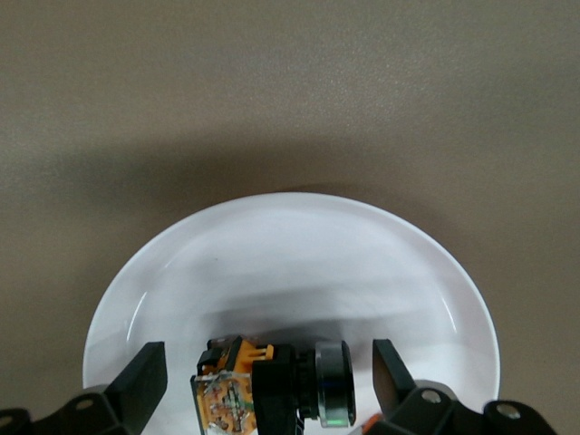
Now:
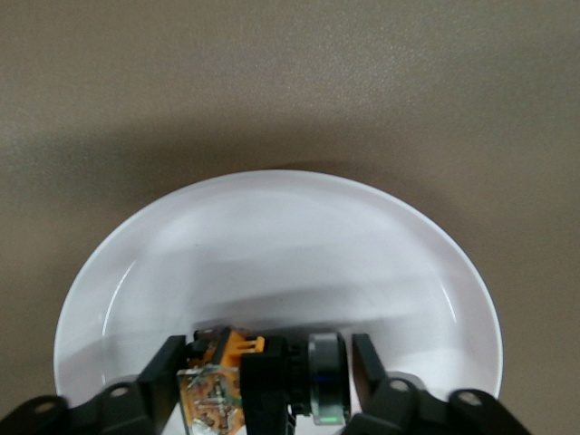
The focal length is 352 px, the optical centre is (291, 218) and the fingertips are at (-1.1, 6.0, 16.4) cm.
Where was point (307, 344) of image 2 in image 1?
[314, 352]
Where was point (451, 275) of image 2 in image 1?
[450, 287]
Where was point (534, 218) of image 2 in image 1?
[528, 237]
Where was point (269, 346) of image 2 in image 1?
[278, 354]
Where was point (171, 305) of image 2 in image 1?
[190, 315]
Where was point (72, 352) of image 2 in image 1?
[100, 356]
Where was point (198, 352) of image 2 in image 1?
[213, 359]
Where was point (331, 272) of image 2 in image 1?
[335, 282]
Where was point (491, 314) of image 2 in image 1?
[488, 324]
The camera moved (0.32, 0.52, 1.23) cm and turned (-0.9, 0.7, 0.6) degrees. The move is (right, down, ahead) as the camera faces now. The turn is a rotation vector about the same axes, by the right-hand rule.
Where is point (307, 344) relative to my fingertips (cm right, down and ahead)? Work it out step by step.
Same point in image 1: (314, 352)
Lens distortion: small
Corrected for the turn = (314, 352) rotated by (0.9, -0.7, -0.6) degrees = (311, 345)
Shift in x = 311 - 307 = 4 px, too small to triangulate
Estimated depth ≈ 15.0 cm
Right of the camera = (x - centre x) * depth / focal length = (307 - 291) * 15.0 / 352 = 0.7 cm
Down from the camera = (y - centre y) * depth / focal length = (344 - 218) * 15.0 / 352 = 5.4 cm
From the fingertips = (right, down, depth) - fingertips = (0.7, 5.4, 15.0) - (-1.1, 6.0, 16.4) = (1.8, -0.6, -1.4) cm
Between the fingers? yes
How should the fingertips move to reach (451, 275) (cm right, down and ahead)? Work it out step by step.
Same point in image 1: (450, 287)
Lens distortion: small
Corrected for the turn = (450, 287) rotated by (0.9, -0.7, -0.6) degrees = (445, 279)
Shift in x = 445 - 451 = -6 px, too small to triangulate
Estimated depth ≈ 14.8 cm
Right of the camera = (x - centre x) * depth / focal length = (451 - 291) * 14.8 / 352 = 6.7 cm
Down from the camera = (y - centre y) * depth / focal length = (275 - 218) * 14.8 / 352 = 2.4 cm
From the fingertips = (right, down, depth) - fingertips = (6.7, 2.4, 14.8) - (-1.1, 6.0, 16.4) = (7.8, -3.6, -1.6) cm
Between the fingers? no
